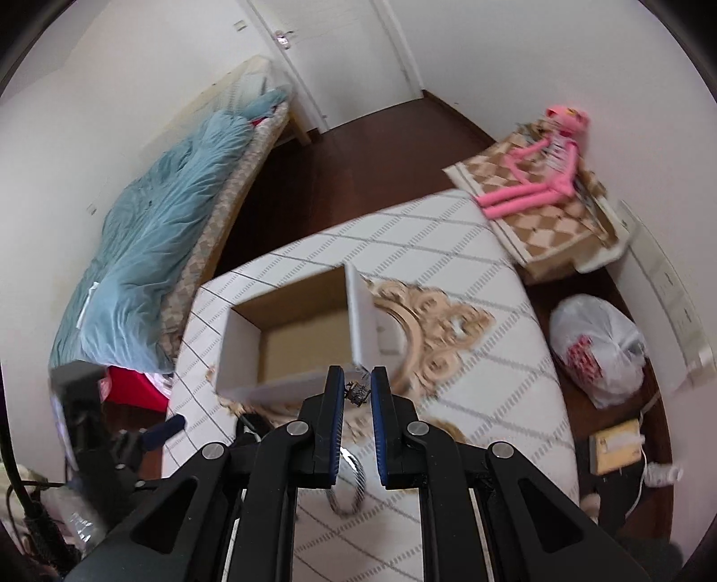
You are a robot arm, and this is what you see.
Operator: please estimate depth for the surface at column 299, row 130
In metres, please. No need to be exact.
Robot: About 1.92 metres
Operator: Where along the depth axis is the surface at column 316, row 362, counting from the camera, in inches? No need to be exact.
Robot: About 13 inches
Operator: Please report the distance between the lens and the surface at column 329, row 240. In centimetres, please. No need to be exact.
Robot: About 44 centimetres
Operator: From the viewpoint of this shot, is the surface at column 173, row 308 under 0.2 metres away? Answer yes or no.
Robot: No
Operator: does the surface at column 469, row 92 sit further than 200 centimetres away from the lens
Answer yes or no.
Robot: No
